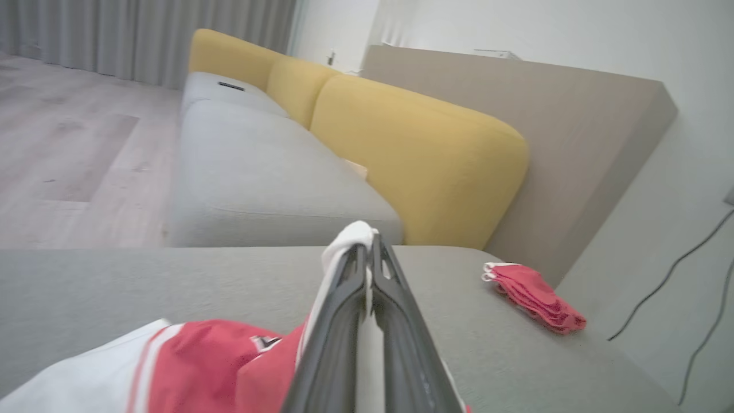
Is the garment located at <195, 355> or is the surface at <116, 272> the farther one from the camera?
The surface at <116, 272>, it's more distant.
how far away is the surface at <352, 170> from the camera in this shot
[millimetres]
I'd say 1030 mm.
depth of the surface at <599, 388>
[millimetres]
About 374 mm from the camera.
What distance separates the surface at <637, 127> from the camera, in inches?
Approximately 26.5 in.
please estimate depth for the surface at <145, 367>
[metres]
About 0.175 m.
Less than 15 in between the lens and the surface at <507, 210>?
no
